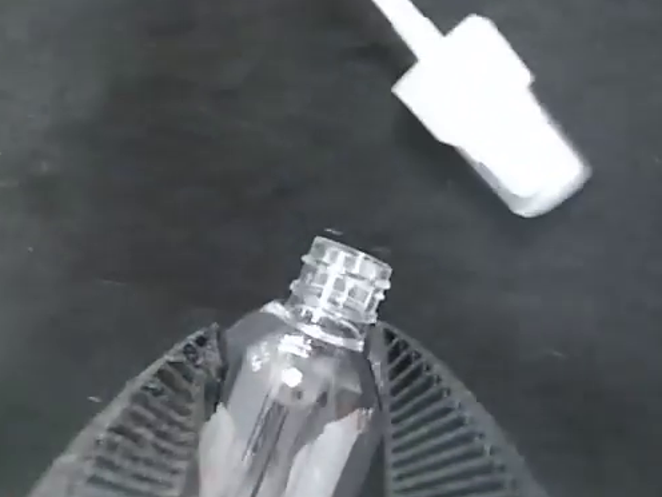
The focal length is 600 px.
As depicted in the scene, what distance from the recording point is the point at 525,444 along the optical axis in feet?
0.508

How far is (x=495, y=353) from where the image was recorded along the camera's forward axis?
15.4 cm

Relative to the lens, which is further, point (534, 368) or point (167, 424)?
point (534, 368)

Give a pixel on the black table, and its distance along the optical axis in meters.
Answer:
(62,114), 0.156 meters

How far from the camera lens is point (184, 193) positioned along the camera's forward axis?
0.155 meters

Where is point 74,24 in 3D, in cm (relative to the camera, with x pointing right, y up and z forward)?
(-6.5, 5.6, 15.4)

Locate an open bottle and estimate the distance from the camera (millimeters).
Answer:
[288,449], 111 millimeters

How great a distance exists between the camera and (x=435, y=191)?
15.2 centimetres

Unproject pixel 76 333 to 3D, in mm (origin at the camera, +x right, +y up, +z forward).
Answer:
(-67, -22, 158)

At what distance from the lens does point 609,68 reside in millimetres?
149

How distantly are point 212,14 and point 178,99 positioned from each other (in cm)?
2.3

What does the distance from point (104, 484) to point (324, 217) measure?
0.279 feet

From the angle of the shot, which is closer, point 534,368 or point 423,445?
point 423,445

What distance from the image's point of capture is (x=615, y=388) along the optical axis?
6.02 inches

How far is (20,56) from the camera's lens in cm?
15.6

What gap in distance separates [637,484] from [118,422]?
0.130 meters

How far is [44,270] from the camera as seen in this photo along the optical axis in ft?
0.517

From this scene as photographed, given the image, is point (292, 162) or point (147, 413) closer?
point (147, 413)

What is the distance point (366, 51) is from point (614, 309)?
0.088 meters
